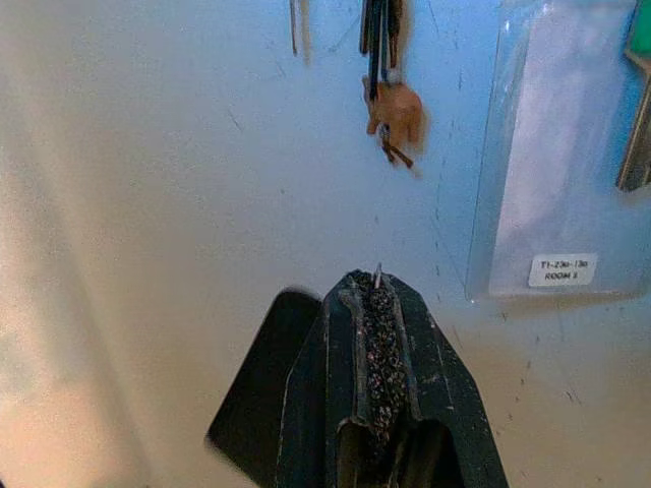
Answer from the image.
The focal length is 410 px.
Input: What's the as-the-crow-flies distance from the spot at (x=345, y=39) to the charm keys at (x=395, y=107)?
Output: About 35 millimetres.
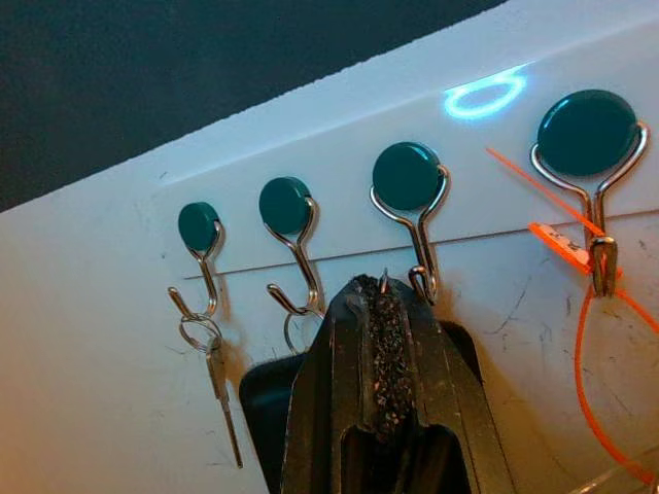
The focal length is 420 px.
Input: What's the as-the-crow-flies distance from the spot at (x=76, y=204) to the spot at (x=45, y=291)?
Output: About 80 millimetres.
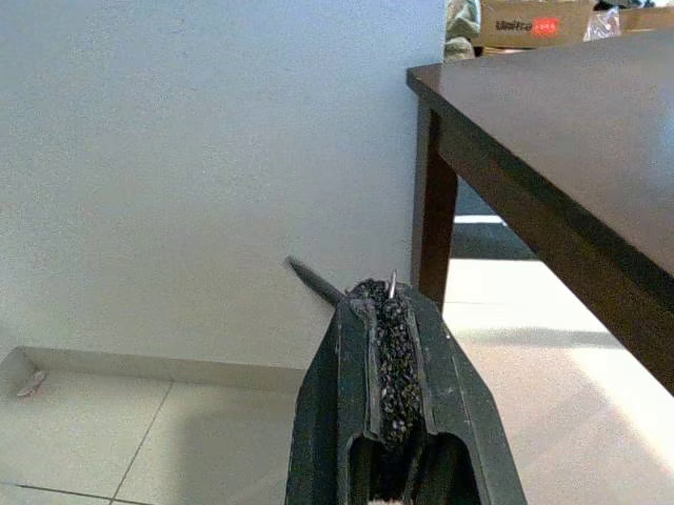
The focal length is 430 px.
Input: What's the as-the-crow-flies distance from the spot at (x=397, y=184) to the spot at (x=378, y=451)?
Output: About 567 millimetres.
